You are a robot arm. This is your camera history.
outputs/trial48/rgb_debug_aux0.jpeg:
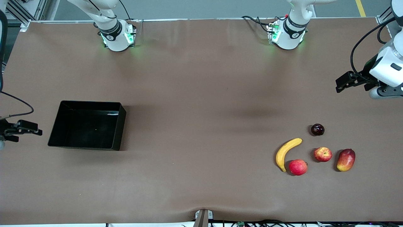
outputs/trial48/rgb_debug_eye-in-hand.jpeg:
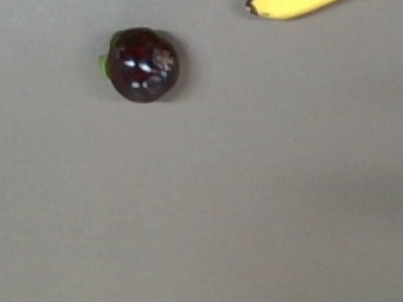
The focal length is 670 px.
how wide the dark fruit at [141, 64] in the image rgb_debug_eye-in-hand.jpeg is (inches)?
2.3 inches
